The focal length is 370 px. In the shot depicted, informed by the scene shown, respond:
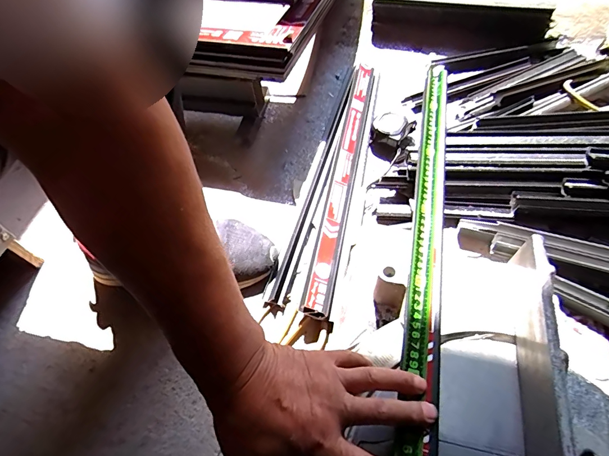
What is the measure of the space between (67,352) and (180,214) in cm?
41.5

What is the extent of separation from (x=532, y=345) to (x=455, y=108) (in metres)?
0.51

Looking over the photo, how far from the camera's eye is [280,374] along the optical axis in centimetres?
30.8

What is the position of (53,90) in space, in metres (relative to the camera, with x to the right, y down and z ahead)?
(-0.151, -0.083, 0.228)

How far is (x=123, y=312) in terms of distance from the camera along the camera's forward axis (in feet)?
1.80

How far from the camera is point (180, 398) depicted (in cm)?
47.8

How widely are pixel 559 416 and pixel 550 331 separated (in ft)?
0.23

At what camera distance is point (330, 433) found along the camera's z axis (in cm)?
29.2

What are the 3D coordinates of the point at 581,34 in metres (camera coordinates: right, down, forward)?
(0.610, -0.426, 0.805)

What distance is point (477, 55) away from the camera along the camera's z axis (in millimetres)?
791

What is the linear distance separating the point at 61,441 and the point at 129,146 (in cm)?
42.8

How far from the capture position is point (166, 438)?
1.497 ft

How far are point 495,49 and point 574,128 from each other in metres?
0.27

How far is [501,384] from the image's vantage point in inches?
14.14

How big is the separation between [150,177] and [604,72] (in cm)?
88.3

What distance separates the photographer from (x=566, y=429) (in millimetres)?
280

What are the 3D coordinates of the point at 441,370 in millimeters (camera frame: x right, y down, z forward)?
(136, 141, 370)

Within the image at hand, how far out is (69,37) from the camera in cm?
21.7

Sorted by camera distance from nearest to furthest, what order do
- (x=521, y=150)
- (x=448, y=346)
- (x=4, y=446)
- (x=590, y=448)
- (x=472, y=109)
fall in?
1. (x=590, y=448)
2. (x=448, y=346)
3. (x=4, y=446)
4. (x=521, y=150)
5. (x=472, y=109)

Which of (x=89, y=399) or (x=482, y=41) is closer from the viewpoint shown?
(x=89, y=399)

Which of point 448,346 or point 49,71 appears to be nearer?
point 49,71

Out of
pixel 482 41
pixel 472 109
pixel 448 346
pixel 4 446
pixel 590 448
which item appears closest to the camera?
pixel 590 448

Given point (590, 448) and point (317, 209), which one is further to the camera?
point (317, 209)
